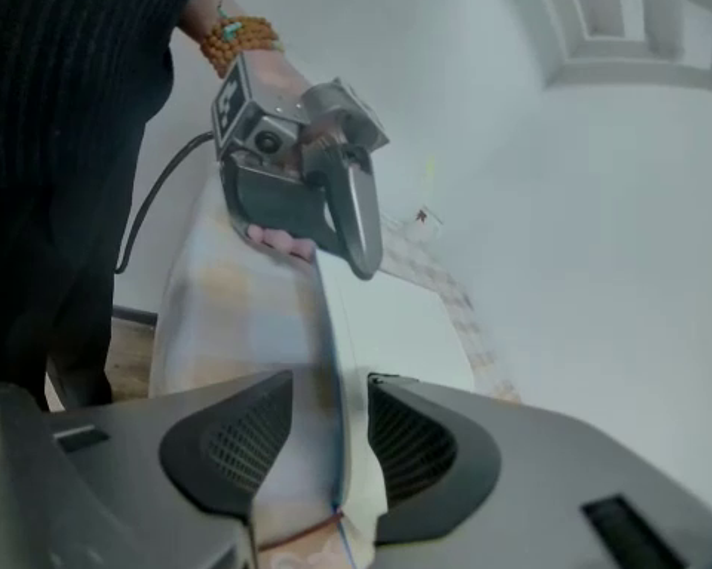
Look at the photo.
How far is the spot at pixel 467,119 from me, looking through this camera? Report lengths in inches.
approximately 19.8 inches
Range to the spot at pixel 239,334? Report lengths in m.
approximately 0.121 metres
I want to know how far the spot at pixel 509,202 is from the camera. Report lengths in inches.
approximately 21.7 inches
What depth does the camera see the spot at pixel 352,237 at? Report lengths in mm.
approximately 148 millimetres
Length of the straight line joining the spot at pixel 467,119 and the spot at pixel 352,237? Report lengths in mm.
approximately 639 millimetres
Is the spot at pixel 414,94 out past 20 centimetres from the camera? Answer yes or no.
yes
